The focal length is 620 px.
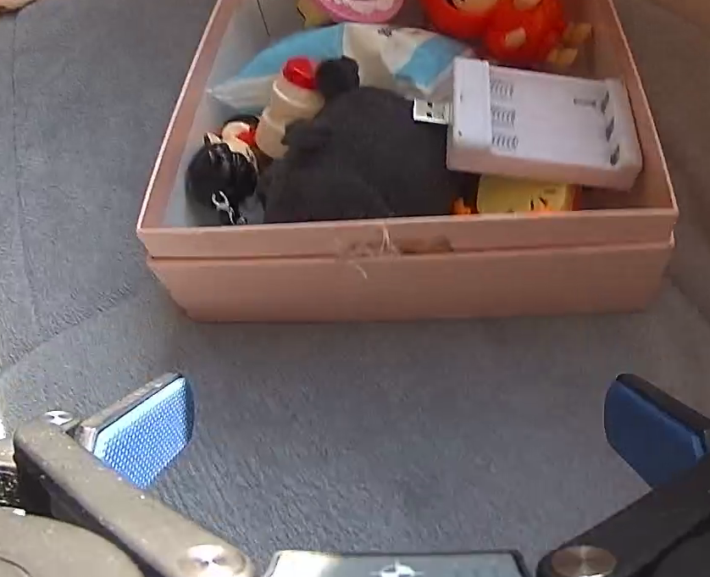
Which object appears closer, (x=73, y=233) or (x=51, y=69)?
(x=73, y=233)

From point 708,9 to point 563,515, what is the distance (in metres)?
0.269

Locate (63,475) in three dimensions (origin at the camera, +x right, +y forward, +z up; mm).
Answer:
(-38, 74, -25)

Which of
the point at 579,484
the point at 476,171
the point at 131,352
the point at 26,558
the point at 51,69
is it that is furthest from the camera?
the point at 51,69

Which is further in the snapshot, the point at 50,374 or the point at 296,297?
the point at 50,374

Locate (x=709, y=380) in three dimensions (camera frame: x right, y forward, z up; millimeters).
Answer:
(130, 208, -37)

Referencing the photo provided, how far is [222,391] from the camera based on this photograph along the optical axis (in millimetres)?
247

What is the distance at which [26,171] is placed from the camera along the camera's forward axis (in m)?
0.340

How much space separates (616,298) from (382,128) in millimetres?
104

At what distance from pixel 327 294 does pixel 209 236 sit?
47 millimetres

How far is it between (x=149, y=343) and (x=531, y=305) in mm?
160

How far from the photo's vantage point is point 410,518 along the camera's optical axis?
0.687 ft

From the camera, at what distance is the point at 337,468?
0.223 meters

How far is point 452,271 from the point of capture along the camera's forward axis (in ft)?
0.685

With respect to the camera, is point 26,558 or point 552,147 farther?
point 552,147

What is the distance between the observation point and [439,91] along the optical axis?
0.776ft

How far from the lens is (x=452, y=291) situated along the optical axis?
218mm

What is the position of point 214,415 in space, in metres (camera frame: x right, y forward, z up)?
(-0.055, 0.243, -0.050)

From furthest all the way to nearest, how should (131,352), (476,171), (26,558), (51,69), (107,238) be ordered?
(51,69)
(107,238)
(131,352)
(476,171)
(26,558)

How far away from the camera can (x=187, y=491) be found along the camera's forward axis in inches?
8.94

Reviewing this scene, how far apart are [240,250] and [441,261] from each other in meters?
0.068

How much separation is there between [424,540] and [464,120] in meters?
0.146

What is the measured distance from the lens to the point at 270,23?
33.3cm
